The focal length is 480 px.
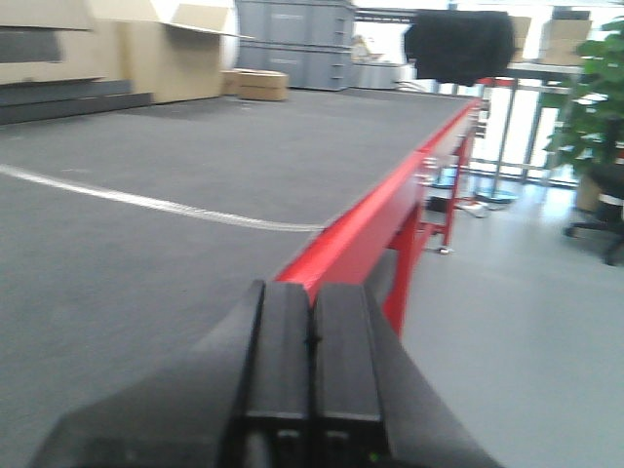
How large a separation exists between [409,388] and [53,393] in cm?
29.1

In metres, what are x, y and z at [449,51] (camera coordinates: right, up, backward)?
(0.810, 0.879, -2.652)

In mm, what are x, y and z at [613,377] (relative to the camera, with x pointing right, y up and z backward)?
(1043, -558, -1616)

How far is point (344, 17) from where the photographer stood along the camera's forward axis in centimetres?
249.7

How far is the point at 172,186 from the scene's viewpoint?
0.737 meters

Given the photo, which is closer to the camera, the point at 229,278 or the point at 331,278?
the point at 229,278

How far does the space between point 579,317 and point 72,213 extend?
2047 mm

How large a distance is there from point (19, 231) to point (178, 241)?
0.588 ft

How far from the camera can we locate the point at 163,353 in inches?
12.83

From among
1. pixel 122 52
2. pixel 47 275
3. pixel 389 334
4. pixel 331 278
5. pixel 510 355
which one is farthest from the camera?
pixel 510 355

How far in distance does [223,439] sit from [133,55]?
162.0 cm

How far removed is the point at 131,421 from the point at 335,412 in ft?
0.097

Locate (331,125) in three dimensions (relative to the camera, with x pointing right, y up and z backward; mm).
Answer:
(88, 254, -1416)

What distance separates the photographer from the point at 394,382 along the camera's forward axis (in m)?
0.081

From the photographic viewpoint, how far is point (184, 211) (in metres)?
0.638

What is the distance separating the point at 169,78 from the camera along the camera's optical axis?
1.606m

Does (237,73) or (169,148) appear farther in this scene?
(237,73)

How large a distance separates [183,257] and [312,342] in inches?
16.63

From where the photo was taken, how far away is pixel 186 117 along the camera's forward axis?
1.412 metres

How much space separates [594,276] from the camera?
2405 mm

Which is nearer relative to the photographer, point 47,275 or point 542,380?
point 47,275

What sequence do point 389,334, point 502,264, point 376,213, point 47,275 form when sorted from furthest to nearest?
point 502,264, point 376,213, point 47,275, point 389,334

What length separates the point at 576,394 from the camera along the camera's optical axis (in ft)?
5.009
